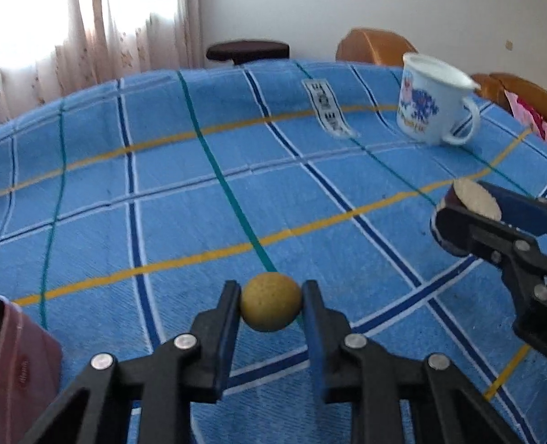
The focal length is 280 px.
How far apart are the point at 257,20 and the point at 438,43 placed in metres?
1.570

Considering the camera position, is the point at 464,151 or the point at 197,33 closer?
the point at 464,151

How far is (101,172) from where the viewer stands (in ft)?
0.764

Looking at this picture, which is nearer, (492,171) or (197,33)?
(492,171)

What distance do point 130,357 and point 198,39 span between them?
2.349 m

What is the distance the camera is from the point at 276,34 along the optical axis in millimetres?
1936

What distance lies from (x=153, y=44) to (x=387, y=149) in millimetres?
1891

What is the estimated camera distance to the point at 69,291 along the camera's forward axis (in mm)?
141

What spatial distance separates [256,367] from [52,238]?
0.186 metres

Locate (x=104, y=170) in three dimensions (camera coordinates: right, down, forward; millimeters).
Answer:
(-166, -51, 234)

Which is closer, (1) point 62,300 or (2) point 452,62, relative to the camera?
(1) point 62,300

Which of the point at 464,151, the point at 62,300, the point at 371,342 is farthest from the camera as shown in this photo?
the point at 464,151

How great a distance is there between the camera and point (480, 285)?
0.152m

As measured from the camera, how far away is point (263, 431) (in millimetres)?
100

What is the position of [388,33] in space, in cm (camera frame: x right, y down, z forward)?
(60.2, -97.4, 110.5)

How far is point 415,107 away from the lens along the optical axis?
0.930 feet

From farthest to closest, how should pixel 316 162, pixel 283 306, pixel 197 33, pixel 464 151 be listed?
pixel 197 33
pixel 464 151
pixel 316 162
pixel 283 306

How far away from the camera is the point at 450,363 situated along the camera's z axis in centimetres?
6.2

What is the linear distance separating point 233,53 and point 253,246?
188.0cm

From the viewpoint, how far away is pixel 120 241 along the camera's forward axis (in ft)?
0.574

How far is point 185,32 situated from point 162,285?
86.37 inches

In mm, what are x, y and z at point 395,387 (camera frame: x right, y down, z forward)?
(32, 43, 58)

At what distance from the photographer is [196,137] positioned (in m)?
0.273
